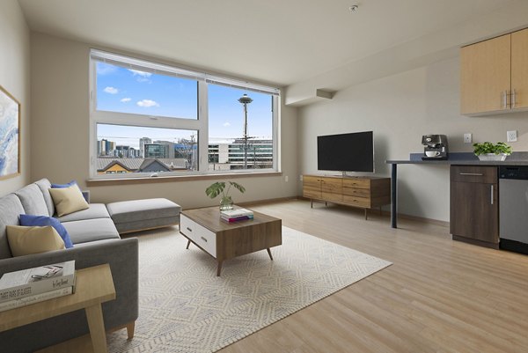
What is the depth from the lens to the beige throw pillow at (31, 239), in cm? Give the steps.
Edges: (8, 244), (60, 236)
Real span parallel to the image plane ≈ 25.4 cm
Span in the image = √((60 − 8)² + (244 − 236)²) = 53 px
Focal length ≈ 260 px
Distance from the camera = focal length × real span / span in the image = 260 × 25.4 / 53 = 124.6 cm
